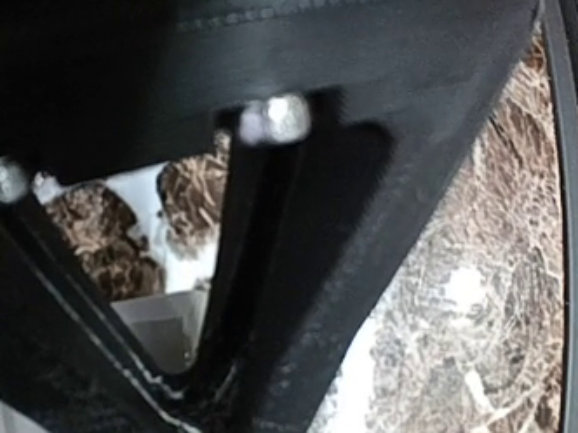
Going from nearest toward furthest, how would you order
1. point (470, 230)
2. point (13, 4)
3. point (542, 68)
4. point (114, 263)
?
point (13, 4) → point (114, 263) → point (470, 230) → point (542, 68)

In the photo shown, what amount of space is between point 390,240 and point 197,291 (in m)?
0.073

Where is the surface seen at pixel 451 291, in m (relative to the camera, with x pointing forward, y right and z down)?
(0.140, 0.039, 0.018)

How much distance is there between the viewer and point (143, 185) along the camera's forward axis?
131mm

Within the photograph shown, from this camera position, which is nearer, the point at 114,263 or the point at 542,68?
the point at 114,263

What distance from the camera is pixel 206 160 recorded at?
5.34 inches

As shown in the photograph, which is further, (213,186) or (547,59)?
(547,59)

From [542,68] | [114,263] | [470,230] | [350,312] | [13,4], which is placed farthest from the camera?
[542,68]

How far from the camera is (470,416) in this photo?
0.433 ft

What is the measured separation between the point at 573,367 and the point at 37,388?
13.5 centimetres

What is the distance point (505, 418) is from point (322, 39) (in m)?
0.123

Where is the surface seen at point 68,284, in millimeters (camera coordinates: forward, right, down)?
(62, -24, 7)

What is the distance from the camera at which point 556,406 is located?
13.8cm

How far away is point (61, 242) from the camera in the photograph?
7.0 cm

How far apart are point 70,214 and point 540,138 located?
4.98 inches

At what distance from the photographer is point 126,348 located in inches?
2.75

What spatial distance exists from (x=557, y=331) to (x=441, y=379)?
0.037 metres

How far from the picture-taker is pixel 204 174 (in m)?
0.135

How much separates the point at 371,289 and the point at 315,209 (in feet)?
0.038

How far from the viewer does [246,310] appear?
0.072 meters

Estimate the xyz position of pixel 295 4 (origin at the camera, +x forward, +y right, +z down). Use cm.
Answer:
(3.7, 0.1, -1.4)

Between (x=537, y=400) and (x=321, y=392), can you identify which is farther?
(x=537, y=400)

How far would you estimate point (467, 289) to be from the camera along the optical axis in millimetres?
141
